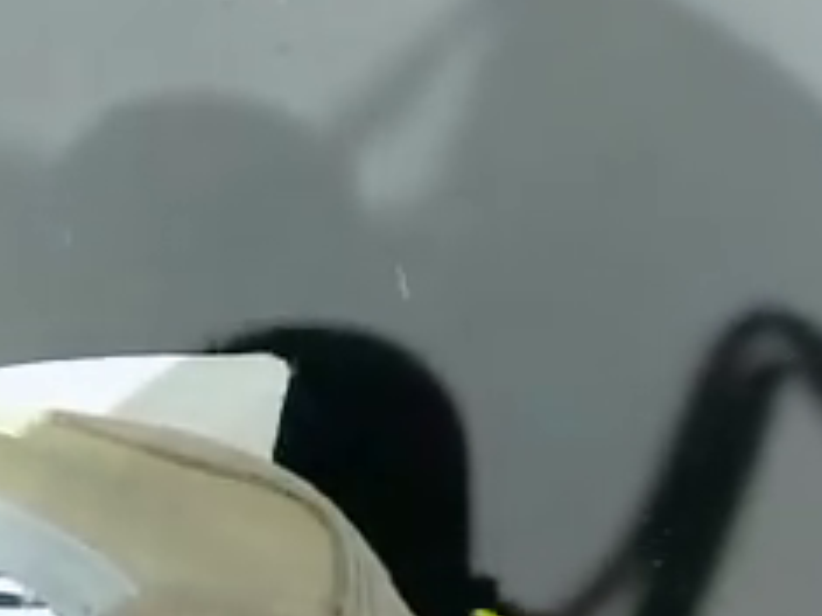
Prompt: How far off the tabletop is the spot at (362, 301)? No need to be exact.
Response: Its height is 0cm.

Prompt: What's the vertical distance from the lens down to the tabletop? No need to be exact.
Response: The camera is at 16cm.

